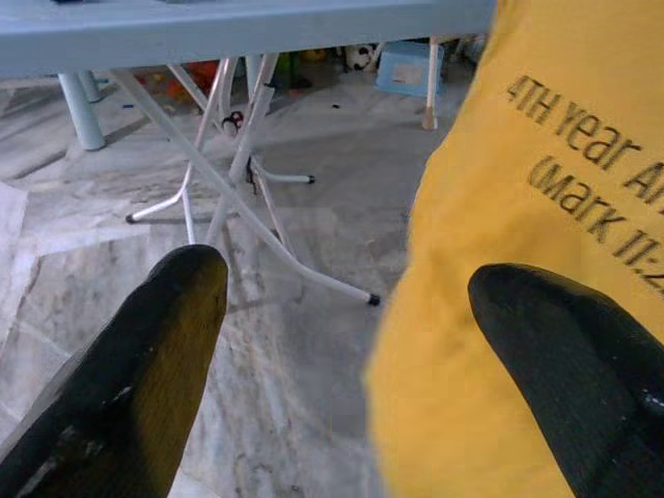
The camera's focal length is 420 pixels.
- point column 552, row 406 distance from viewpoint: 7.2 cm
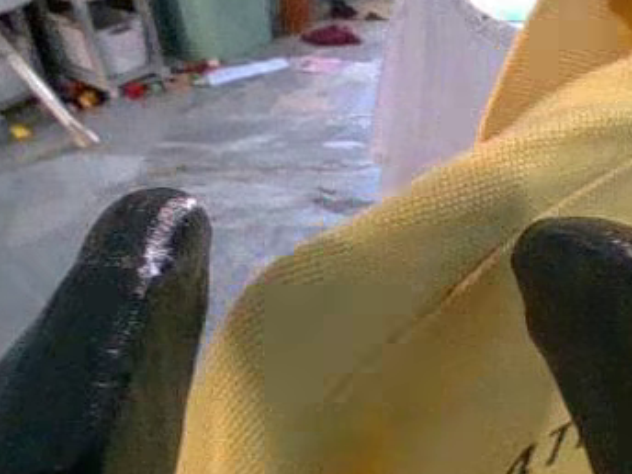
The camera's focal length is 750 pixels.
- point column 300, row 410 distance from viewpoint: 10.4 cm
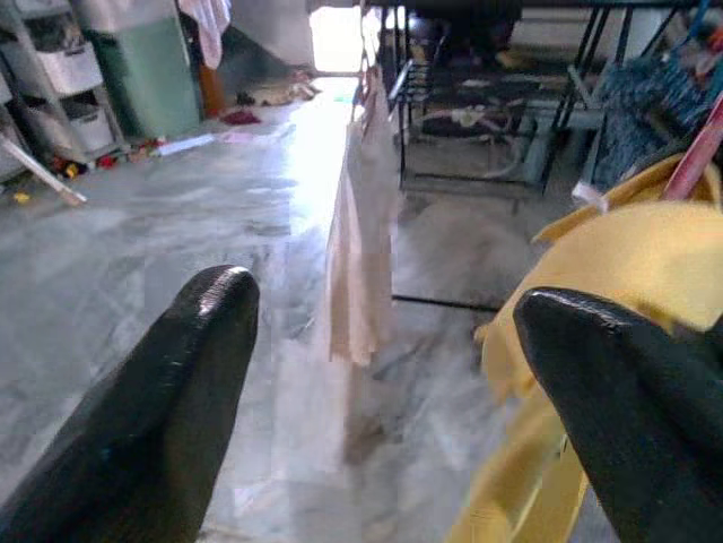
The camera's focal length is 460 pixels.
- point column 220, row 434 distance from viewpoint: 7.8 cm
